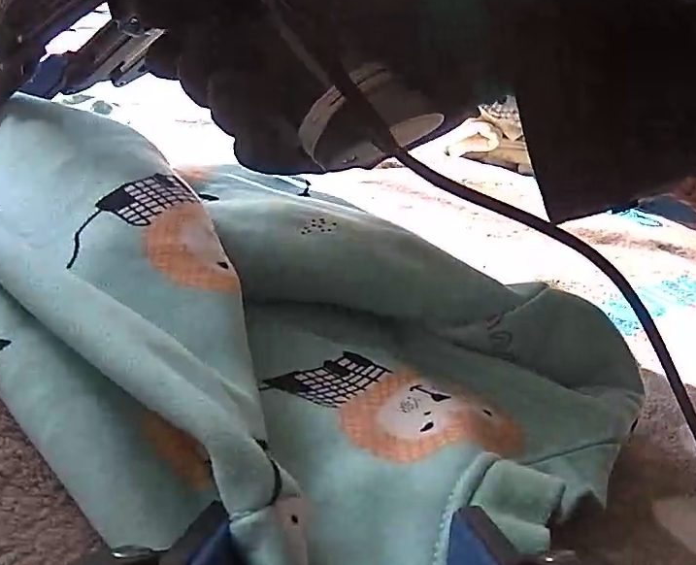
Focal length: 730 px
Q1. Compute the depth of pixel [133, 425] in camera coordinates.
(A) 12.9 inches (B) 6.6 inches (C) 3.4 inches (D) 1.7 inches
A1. B

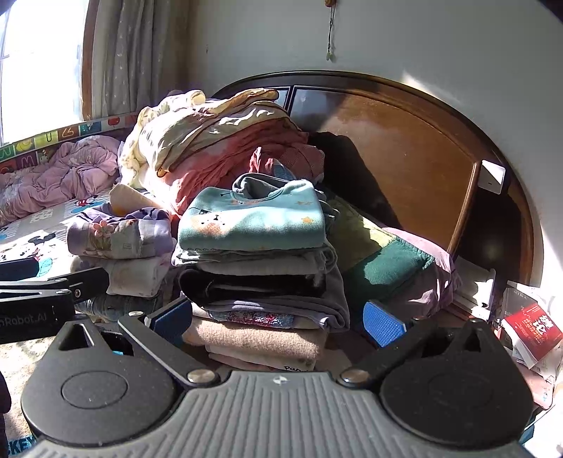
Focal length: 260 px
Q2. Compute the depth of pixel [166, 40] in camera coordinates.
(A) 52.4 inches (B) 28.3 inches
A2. A

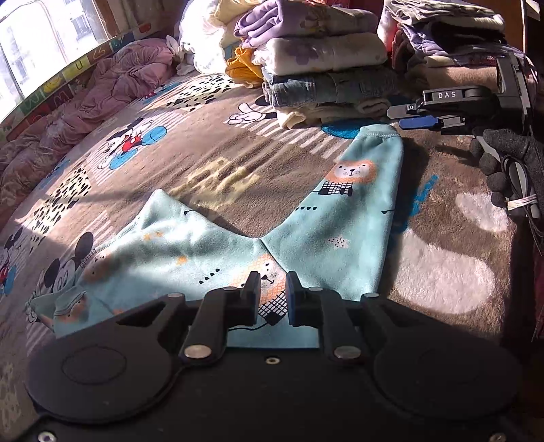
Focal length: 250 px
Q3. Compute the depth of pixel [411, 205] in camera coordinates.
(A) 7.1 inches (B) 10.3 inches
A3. B

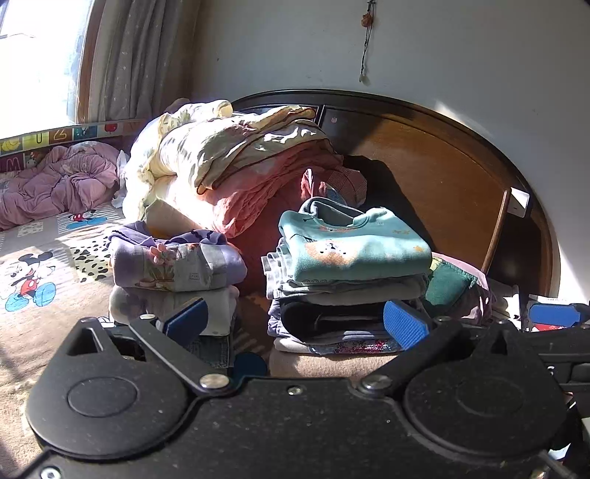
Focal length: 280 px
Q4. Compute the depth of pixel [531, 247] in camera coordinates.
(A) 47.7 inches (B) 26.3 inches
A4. B

